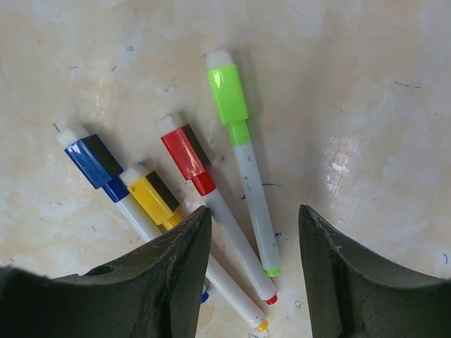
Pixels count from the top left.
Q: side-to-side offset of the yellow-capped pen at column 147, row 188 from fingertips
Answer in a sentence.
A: The left/right displacement of the yellow-capped pen at column 147, row 188 relative to the tool tip is 2.0 inches left.
